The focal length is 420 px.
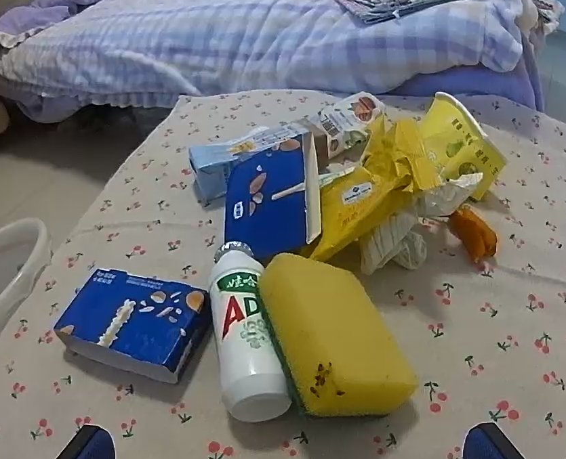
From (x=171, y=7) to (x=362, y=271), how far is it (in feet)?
2.525

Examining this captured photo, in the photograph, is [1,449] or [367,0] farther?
[367,0]

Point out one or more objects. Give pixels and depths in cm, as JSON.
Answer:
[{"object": "white bottle", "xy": [243, 332], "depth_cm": 20.6}]

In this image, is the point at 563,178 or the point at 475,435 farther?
the point at 563,178

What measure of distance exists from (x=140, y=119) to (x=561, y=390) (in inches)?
47.06

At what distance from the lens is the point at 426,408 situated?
20.0 cm

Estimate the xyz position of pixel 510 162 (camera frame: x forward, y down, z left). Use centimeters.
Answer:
(40.1, -8.1, -24.1)

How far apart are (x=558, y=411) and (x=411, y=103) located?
415 millimetres

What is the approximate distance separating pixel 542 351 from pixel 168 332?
0.232 m

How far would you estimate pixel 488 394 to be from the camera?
0.202m

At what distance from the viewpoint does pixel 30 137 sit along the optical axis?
1.444 meters

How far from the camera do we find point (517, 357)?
0.717 ft

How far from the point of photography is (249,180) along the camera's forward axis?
0.316 metres

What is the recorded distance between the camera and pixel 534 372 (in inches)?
8.24

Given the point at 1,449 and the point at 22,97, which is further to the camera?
the point at 22,97

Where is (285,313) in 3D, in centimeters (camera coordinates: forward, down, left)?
(19.7, 4.0, -0.1)

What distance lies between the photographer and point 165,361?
0.685ft

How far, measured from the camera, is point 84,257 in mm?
334
